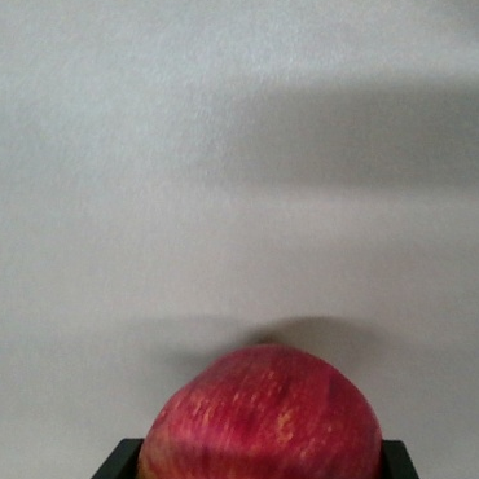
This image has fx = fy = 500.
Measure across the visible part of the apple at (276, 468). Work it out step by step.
True size ≈ 6.3 cm
Edges: (139, 464), (379, 472)
Size in pixels = √((379 − 139)² + (472 − 464)²) = 240 px
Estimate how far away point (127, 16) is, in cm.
15.7
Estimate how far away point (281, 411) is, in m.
0.124
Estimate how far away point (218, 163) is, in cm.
16.8
